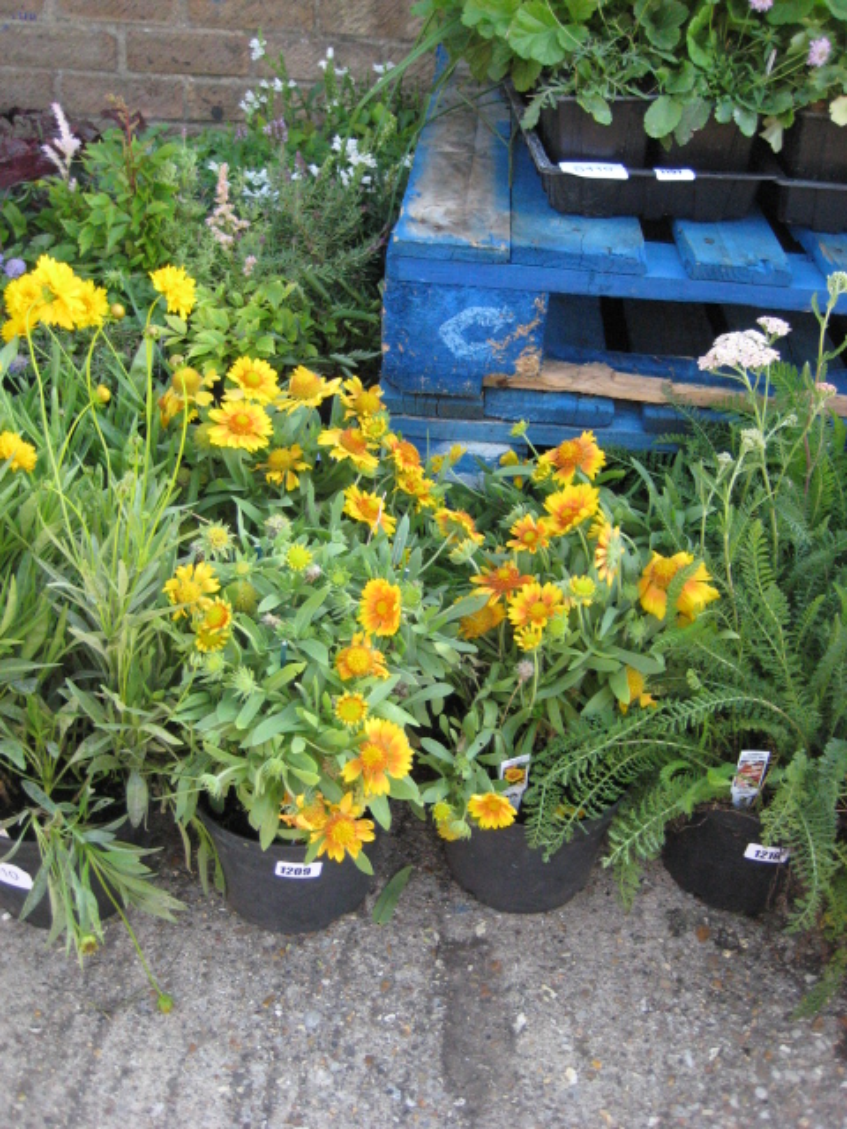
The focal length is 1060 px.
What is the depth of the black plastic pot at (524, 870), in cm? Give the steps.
Endpoints: (444, 847), (609, 824)
True size ≈ 26.5 cm
Apparent size = √((609 − 444)² + (847 − 824)²) = 167 px
Depth = focal length × true size ÷ apparent size = 1060 × 26.5 ÷ 167 = 168.2 cm
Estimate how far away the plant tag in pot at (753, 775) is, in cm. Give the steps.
Endpoints: (756, 750), (741, 808)
True size ≈ 8.8 cm
Apparent size = √((756 − 741)² + (808 − 750)²) = 60 px
Depth = focal length × true size ÷ apparent size = 1060 × 8.8 ÷ 60 = 155.5 cm
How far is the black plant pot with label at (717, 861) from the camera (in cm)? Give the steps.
Endpoints: (662, 859), (787, 859)
True size ≈ 19.9 cm
Apparent size = 787 − 662 = 125 px
Depth = focal length × true size ÷ apparent size = 1060 × 19.9 ÷ 125 = 168.8 cm
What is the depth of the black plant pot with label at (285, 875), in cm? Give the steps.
Endpoints: (204, 826), (372, 879)
True size ≈ 27.0 cm
Apparent size = √((372 − 204)² + (879 − 826)²) = 176 px
Depth = focal length × true size ÷ apparent size = 1060 × 27.0 ÷ 176 = 162.6 cm
